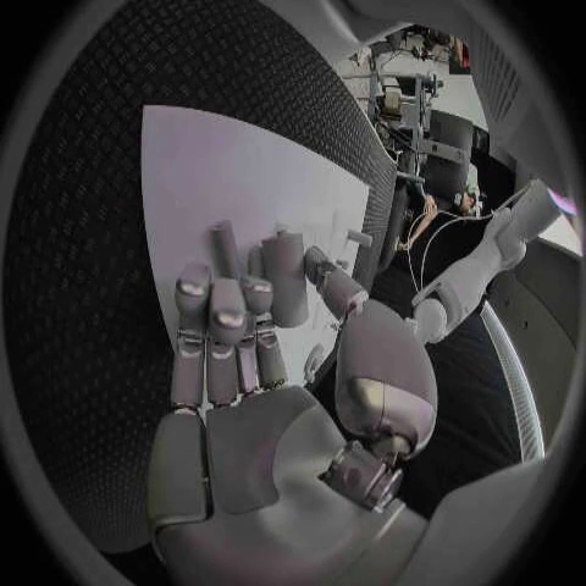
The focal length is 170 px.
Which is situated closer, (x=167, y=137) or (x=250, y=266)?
(x=167, y=137)

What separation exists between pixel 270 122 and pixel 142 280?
0.475 feet

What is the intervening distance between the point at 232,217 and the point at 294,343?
0.191 m

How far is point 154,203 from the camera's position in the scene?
7.4cm

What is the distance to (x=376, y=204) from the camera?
40.4 centimetres

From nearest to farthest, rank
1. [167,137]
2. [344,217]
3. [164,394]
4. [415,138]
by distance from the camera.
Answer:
[167,137]
[164,394]
[344,217]
[415,138]

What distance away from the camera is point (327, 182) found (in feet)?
0.643

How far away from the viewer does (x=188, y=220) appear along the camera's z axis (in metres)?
0.095

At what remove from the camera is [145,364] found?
96 millimetres

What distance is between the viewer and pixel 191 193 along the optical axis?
0.090 meters

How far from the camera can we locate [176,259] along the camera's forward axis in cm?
9.6

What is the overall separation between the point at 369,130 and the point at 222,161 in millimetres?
329

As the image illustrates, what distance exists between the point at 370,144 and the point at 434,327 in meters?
0.353

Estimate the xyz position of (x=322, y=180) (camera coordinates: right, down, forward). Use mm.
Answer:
(43, -113, 187)

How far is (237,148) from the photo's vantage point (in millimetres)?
102

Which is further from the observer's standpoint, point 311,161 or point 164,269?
point 311,161

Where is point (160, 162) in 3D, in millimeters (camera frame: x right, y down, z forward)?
(-77, -62, 68)

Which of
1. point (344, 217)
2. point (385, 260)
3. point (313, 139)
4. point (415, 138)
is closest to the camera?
point (313, 139)

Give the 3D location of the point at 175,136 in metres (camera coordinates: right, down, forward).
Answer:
(-0.070, -0.077, 0.068)

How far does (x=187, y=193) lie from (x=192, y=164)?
0.016 metres

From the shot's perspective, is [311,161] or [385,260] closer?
[311,161]

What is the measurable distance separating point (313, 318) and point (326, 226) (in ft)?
0.411

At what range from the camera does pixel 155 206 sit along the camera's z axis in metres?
0.075
